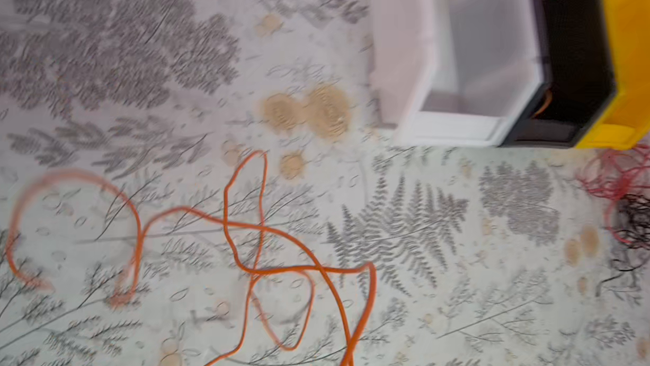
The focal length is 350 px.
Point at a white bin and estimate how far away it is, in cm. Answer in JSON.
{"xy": [459, 76], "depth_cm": 36.1}
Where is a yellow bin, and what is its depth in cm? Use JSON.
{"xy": [642, 101], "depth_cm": 41.6}
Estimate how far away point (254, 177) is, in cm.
26.0
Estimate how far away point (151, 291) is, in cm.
22.3
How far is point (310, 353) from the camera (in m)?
0.264
